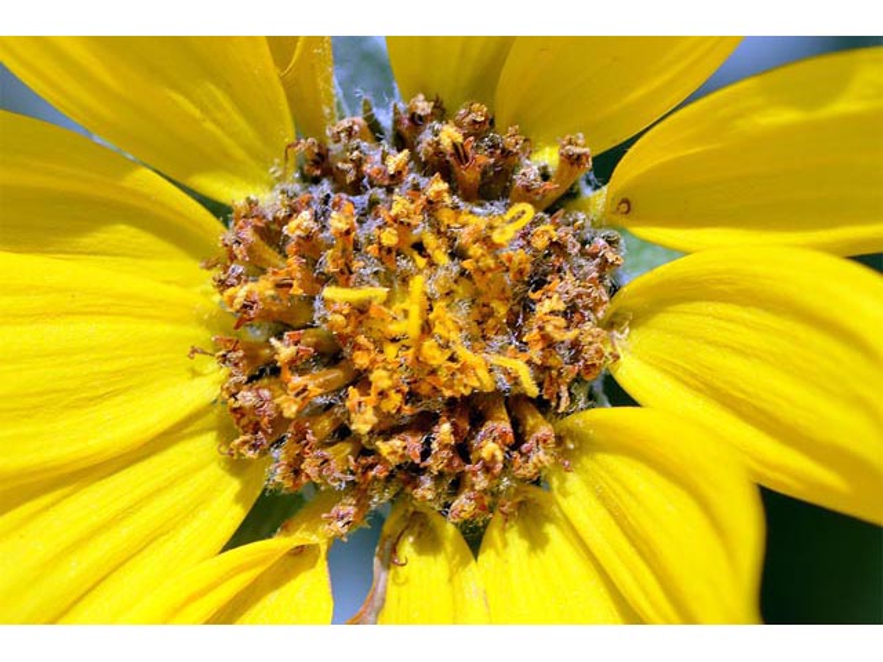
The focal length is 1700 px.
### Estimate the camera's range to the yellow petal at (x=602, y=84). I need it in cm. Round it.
9

